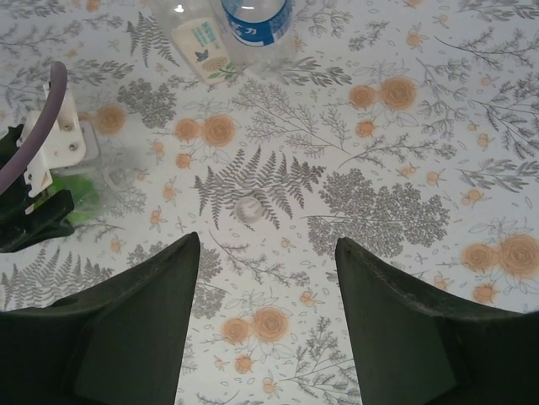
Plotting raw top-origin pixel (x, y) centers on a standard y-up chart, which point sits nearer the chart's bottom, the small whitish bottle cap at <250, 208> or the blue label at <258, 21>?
the blue label
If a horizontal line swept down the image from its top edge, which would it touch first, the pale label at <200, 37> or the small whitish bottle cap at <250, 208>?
the pale label
